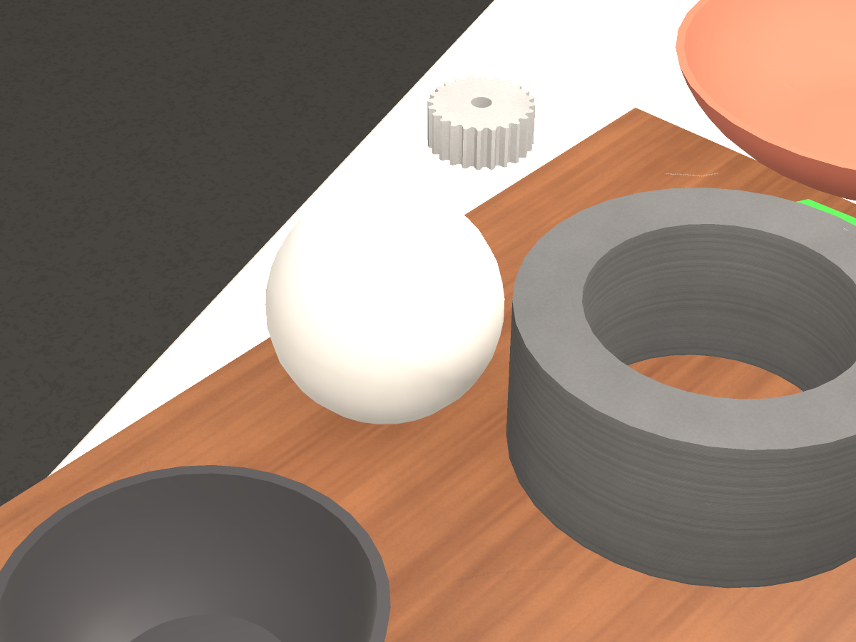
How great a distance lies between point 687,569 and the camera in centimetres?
42.4

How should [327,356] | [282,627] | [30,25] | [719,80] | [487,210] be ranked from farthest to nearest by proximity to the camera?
[30,25] → [719,80] → [487,210] → [327,356] → [282,627]

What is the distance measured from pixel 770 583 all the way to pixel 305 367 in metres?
0.134

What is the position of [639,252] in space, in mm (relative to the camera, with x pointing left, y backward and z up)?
(-60, -471, 19)

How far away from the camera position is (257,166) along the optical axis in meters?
2.222

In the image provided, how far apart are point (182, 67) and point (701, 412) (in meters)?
2.104

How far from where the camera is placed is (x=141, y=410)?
48.0cm

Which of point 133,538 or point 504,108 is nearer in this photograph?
point 133,538

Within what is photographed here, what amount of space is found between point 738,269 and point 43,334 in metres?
1.554

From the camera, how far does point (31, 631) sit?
38.7cm

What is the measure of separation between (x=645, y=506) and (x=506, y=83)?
22.5 centimetres

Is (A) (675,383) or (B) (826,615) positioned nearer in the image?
(B) (826,615)

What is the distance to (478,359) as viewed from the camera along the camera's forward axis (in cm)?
45.0

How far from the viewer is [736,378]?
492 mm

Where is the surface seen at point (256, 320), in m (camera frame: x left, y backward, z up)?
(0.053, -0.514, 0.000)

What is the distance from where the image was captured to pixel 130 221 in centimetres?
211.9

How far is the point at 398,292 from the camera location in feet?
1.416
